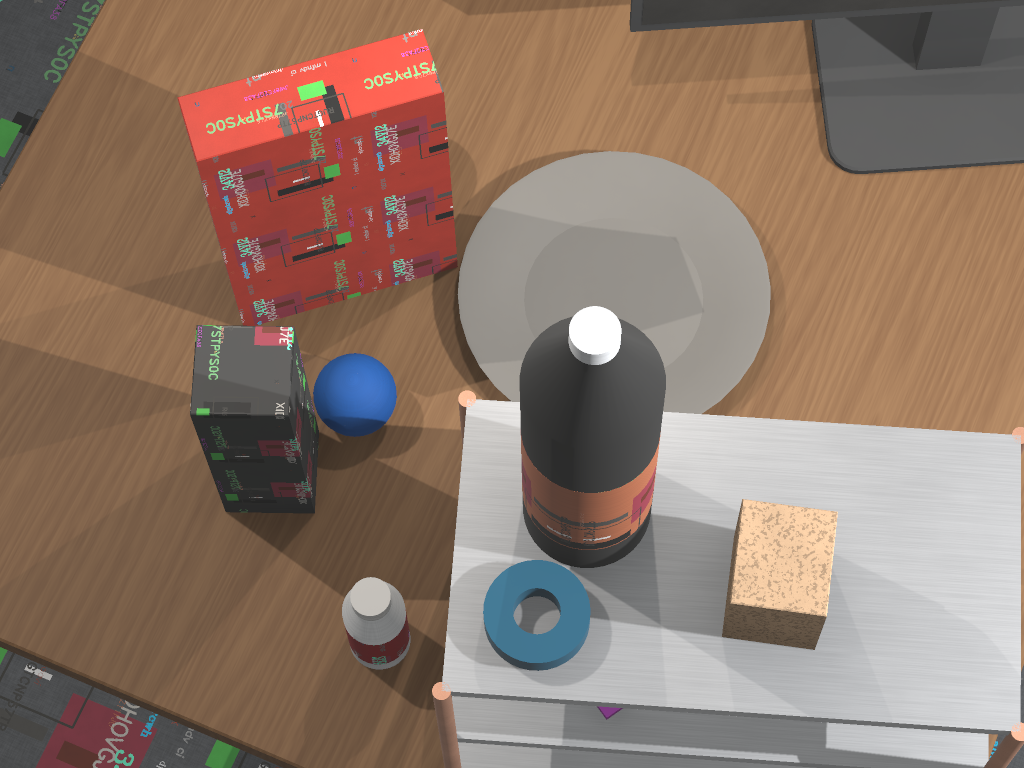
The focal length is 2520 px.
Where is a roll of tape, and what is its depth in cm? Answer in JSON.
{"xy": [533, 585], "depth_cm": 168.6}
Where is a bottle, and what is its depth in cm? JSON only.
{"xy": [376, 623], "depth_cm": 187.8}
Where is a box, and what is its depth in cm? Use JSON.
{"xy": [255, 418], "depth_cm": 181.7}
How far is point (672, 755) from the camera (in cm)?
180.0
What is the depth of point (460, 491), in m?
1.731
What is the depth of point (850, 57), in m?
2.150
